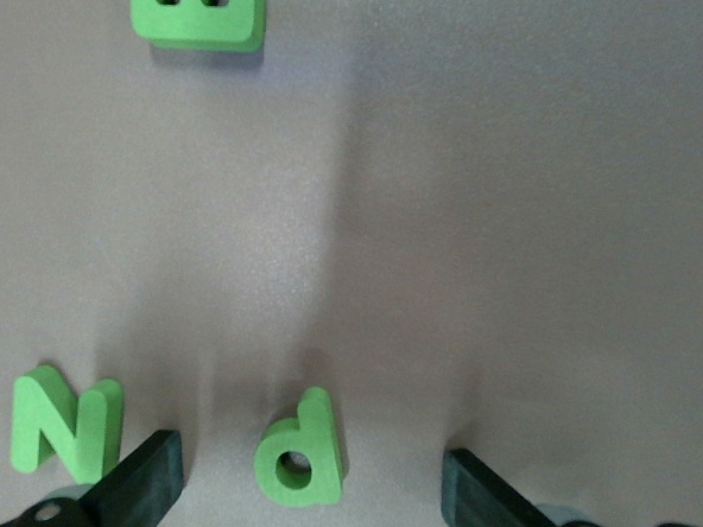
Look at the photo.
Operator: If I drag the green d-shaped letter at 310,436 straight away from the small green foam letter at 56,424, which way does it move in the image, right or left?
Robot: right
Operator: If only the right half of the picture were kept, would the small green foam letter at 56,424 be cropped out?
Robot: yes
